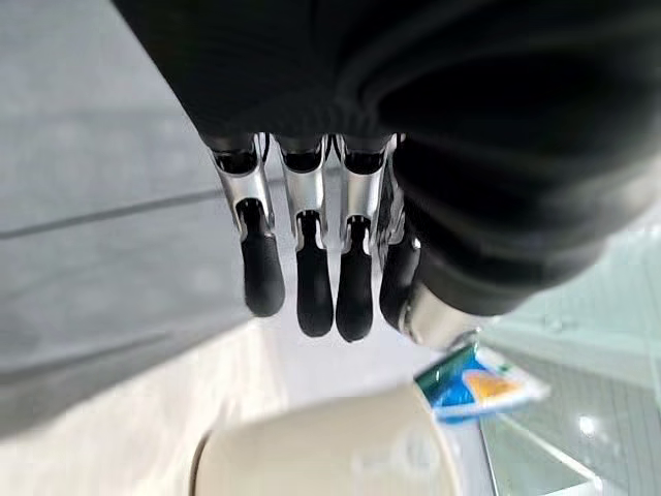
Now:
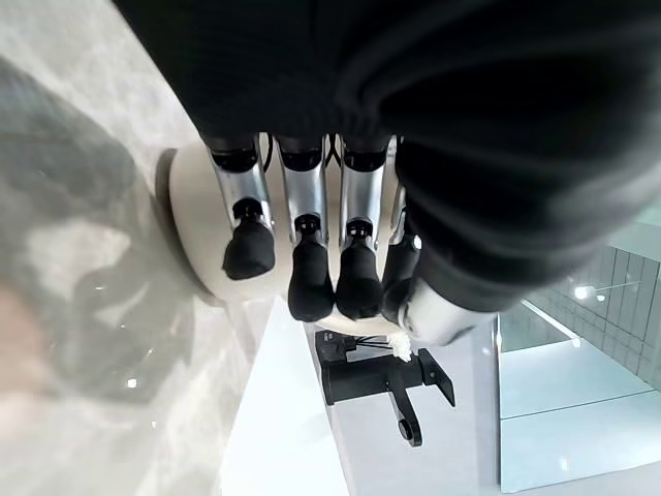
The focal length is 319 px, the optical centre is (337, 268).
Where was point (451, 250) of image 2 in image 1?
on the gripper
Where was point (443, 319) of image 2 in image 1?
on the gripper
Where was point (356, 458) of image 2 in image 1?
out of view
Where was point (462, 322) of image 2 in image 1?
on the gripper
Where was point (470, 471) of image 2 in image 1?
out of view
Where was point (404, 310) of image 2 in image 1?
on the gripper
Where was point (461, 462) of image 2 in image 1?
out of view
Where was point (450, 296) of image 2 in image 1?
on the gripper
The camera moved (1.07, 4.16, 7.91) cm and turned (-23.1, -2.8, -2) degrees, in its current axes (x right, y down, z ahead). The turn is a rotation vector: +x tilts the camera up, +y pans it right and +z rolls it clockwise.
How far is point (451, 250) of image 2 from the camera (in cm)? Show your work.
Match in image 1: it moves with the camera, so can't triangulate
Estimated depth ≈ 6.6 cm
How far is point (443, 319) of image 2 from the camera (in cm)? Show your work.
Match in image 1: it moves with the camera, so can't triangulate
Estimated depth ≈ 8.8 cm
